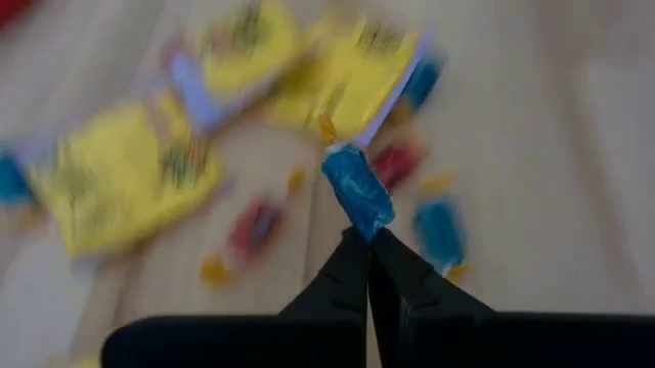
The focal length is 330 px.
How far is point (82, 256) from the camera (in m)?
0.143
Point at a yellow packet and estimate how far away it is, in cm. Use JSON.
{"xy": [124, 177], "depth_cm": 15.4}
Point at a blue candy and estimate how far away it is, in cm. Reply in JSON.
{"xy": [362, 194], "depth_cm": 10.2}
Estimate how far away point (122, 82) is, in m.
0.192
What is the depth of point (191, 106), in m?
0.168
